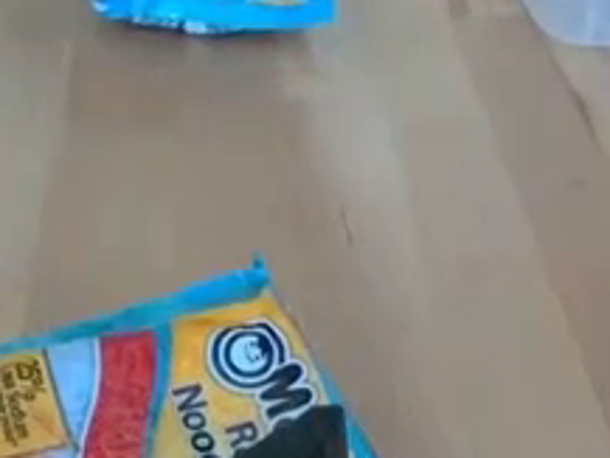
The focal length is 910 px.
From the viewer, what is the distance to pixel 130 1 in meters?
0.469

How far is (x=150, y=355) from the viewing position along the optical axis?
0.862 feet

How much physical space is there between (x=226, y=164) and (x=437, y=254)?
0.100 meters

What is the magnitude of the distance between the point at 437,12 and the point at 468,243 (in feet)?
0.638

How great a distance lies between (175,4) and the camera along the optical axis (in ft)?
1.539

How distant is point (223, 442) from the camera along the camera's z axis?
0.244 m

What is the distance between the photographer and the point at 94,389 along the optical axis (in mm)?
252

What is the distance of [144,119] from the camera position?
42.4 cm

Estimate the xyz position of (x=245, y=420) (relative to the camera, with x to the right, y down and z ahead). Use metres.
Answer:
(-0.015, 0.051, 0.249)

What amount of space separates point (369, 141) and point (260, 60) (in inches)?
3.27

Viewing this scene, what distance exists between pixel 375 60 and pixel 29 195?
178 mm

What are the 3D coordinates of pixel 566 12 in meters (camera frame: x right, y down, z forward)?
(0.138, -0.114, 0.477)

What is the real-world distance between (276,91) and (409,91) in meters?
0.062

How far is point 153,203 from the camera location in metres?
0.378

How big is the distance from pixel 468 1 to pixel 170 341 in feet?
1.065

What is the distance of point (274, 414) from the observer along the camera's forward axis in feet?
0.823

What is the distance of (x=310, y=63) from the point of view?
1.519 feet

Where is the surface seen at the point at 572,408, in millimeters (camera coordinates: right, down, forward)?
(88, 59, 291)
